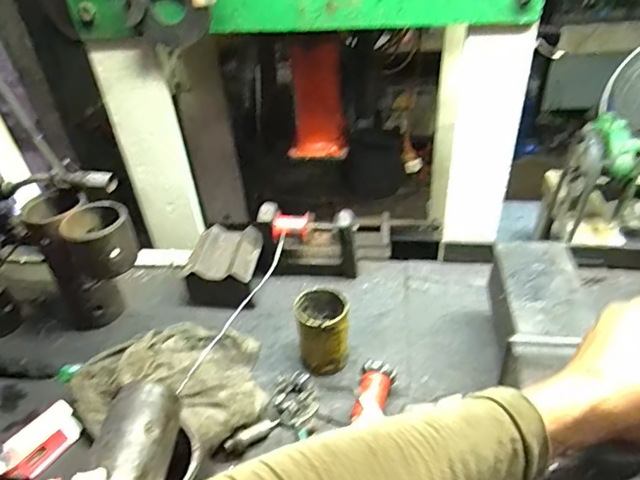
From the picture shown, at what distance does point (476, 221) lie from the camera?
0.963m

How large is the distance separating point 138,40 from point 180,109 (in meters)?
0.432

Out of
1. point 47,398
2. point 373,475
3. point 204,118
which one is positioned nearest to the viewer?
point 373,475

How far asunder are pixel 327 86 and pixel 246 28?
0.255 m

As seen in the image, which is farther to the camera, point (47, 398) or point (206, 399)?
point (47, 398)

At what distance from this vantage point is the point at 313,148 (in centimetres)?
103.6

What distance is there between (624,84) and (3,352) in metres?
1.726

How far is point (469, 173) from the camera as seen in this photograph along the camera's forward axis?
92.4 cm

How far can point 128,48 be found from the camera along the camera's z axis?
84.1cm

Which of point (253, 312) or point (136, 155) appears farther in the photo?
point (136, 155)

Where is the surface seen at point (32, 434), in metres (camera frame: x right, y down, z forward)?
(-0.390, 0.264, 0.652)

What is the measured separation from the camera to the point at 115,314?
33.40 inches

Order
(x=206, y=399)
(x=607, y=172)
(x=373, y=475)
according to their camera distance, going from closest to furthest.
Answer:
1. (x=373, y=475)
2. (x=206, y=399)
3. (x=607, y=172)

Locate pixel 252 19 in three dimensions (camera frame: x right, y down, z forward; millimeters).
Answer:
(-109, -357, 778)

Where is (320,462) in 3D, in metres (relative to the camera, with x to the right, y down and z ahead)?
(0.000, 0.112, 0.241)

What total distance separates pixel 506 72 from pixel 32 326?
92.3 centimetres

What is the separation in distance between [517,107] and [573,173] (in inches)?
10.60

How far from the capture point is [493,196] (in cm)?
93.6

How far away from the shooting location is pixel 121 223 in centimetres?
69.1

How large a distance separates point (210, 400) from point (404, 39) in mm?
888

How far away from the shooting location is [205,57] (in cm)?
118.0

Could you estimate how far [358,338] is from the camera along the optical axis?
78.2 cm

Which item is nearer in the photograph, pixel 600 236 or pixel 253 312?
pixel 253 312
